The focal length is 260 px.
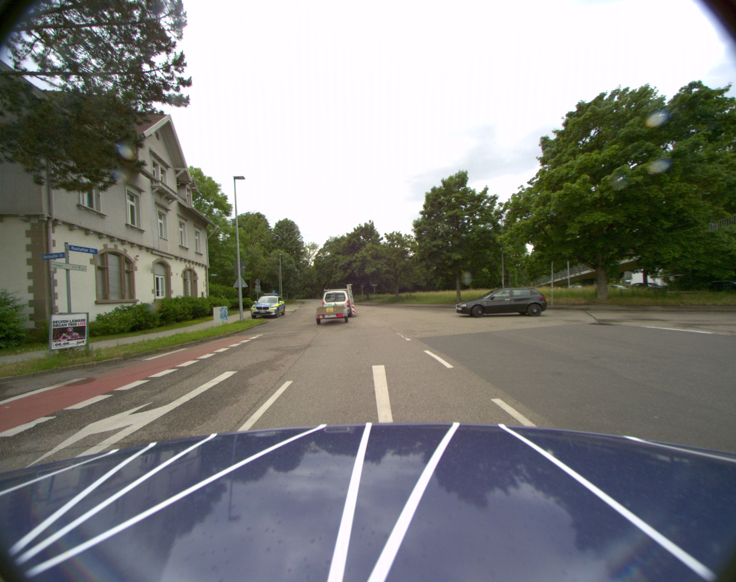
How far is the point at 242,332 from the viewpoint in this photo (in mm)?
12275

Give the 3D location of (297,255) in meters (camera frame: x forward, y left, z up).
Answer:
(64.86, 18.15, 9.76)

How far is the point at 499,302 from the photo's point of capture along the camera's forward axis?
12617 mm

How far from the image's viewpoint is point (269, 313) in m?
18.2

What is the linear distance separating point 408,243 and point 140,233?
80.8ft

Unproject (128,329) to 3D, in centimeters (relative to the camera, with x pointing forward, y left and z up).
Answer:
(1126, 1051, -154)

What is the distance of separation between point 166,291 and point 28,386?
14973mm

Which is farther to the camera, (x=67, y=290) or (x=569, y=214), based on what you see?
(x=569, y=214)

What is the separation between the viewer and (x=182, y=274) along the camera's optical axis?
20654mm

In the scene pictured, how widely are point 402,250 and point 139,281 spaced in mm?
24044

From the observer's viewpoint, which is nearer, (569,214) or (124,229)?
(124,229)

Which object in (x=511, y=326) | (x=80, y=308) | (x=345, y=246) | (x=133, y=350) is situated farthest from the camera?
(x=345, y=246)

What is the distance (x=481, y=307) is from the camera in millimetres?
13035

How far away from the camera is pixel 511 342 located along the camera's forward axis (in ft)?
24.6

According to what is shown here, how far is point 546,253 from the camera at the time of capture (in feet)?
63.2

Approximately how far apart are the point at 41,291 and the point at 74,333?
223 inches

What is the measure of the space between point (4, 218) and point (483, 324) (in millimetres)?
18656

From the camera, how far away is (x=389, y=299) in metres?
37.8

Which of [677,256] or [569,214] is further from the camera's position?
[569,214]

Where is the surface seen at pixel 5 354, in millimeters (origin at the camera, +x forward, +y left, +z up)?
(7857, 11054, -1828)

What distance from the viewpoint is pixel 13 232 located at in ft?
31.3

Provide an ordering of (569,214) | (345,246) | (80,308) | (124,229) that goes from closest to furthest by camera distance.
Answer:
(80,308)
(124,229)
(569,214)
(345,246)

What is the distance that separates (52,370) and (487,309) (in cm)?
1483
